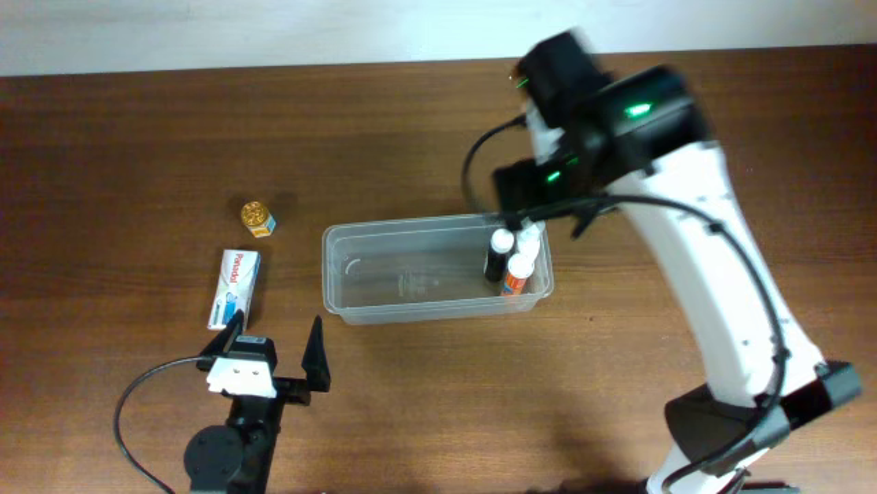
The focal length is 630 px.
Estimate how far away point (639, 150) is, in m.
0.426
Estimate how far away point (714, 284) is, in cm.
42.5
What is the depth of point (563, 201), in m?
0.592
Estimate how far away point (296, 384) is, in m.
0.691
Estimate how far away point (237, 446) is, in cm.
59.6
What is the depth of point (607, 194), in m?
0.611
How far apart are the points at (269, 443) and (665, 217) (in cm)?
48.2
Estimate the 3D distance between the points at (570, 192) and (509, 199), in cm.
7.8
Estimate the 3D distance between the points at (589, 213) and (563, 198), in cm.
4.3
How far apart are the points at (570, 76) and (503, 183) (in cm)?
15.5
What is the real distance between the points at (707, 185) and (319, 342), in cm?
48.7
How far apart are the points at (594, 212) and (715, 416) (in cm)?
23.6
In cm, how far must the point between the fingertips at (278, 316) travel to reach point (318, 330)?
5.4
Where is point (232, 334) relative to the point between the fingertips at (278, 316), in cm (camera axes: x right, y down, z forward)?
-5.7, 2.2, -0.1
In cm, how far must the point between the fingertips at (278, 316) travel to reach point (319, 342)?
6.2
